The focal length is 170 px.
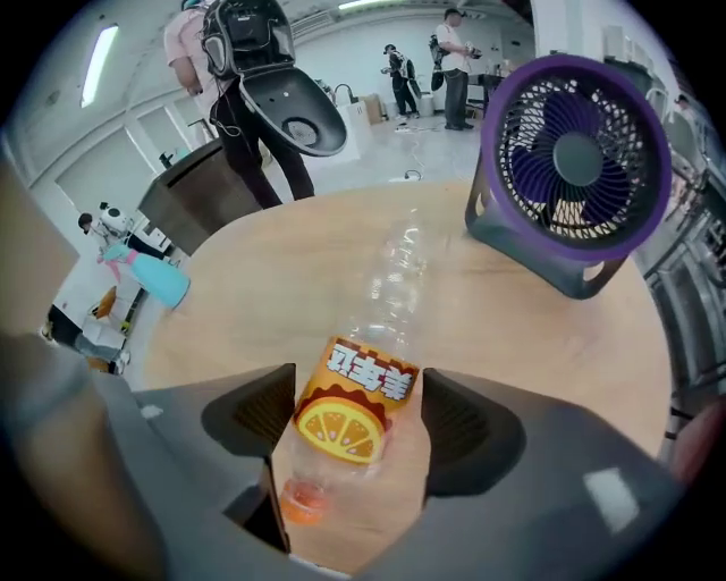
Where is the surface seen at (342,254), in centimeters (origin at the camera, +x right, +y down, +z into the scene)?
(-2.2, -4.0, 21.3)

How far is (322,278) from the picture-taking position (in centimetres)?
20.0

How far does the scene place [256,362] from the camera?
6.31 inches

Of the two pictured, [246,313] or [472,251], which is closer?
[472,251]

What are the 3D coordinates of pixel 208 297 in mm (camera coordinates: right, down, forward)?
(-271, 21, 248)

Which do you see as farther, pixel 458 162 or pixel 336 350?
pixel 458 162

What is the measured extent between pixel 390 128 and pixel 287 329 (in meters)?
3.583

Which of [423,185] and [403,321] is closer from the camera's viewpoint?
[403,321]

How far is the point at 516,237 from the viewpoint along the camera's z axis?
11.9cm

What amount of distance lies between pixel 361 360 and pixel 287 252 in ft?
0.725

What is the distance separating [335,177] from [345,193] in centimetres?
147.2

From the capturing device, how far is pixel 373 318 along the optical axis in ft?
0.519

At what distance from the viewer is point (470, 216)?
0.160 meters

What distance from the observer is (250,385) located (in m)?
0.055

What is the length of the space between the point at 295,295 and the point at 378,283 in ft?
0.324

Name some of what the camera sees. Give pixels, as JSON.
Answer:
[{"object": "wooden table", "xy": [534, 342]}, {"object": "purple fan", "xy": [573, 158]}]

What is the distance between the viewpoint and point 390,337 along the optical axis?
0.473 feet

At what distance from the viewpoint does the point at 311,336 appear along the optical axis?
16.3cm
